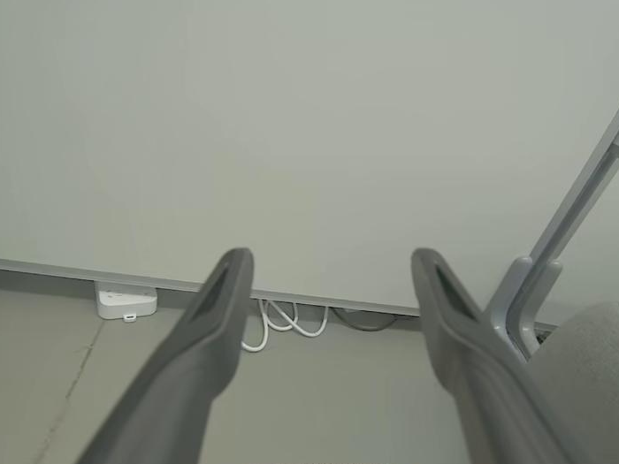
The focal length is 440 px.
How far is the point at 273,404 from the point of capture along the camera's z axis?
0.684 metres

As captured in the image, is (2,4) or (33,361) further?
(33,361)

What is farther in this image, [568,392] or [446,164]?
[446,164]

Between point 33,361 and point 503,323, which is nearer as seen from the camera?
point 33,361

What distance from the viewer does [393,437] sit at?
68.1cm

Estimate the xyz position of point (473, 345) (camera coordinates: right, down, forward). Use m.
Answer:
(0.028, 0.019, 0.073)

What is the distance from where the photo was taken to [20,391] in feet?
1.994

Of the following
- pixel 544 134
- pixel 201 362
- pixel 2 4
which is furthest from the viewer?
pixel 544 134

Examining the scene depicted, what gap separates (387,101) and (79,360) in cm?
59.5

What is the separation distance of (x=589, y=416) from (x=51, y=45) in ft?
2.658

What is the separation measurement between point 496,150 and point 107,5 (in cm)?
57.7

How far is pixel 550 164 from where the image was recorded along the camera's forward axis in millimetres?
700

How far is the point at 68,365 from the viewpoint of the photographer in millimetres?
658

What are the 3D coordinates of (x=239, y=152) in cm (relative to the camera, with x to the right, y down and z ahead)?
(-10.2, -11.6, 63.7)

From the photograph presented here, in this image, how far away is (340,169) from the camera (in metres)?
0.667

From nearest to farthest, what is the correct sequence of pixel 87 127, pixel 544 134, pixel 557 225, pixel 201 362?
pixel 201 362 → pixel 87 127 → pixel 544 134 → pixel 557 225

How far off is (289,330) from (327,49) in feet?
1.656

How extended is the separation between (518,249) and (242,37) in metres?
0.607

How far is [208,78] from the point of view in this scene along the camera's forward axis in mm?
579

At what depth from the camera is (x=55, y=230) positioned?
0.676 m

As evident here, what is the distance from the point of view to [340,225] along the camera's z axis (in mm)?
724

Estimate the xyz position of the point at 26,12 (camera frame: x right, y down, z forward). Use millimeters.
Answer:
(-330, -257, 520)

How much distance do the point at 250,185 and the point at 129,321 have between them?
0.322 m
